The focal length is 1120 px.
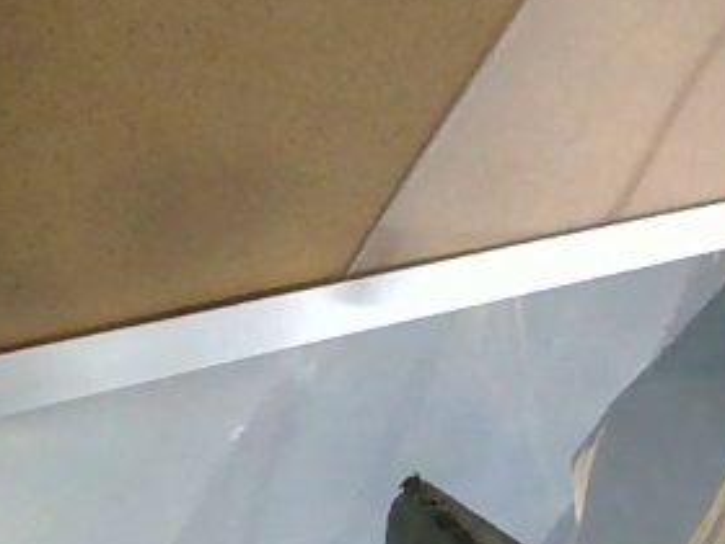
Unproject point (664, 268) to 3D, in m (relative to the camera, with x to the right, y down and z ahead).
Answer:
(0.054, 0.000, 0.218)

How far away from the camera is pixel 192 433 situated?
0.173 m

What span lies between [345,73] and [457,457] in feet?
0.329

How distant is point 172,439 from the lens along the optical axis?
17.1 cm

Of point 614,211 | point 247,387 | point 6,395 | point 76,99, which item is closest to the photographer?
point 76,99

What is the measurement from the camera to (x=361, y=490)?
211mm

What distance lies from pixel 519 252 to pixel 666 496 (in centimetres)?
12.0

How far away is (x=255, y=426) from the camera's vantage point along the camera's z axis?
181 mm

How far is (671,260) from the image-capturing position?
21.7 centimetres

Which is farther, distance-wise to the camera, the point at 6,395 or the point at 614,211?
the point at 614,211

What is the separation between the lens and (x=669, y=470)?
27.6cm

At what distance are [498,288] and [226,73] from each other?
7.5cm

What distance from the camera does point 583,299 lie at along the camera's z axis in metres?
0.209

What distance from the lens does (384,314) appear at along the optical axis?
181 millimetres

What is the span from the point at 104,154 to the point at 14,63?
1.8 centimetres

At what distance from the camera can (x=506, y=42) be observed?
0.156 metres

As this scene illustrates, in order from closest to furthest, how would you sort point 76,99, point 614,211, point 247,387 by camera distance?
point 76,99
point 247,387
point 614,211

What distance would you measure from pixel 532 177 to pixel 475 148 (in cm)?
1.5

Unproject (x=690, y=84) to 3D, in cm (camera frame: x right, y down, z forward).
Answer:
(4.9, -2.8, 18.5)

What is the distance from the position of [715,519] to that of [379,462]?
0.140m

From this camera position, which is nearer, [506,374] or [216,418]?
[216,418]

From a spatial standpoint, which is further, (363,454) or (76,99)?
(363,454)

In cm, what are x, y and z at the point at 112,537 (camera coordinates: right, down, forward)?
(-4.1, 4.4, 17.9)
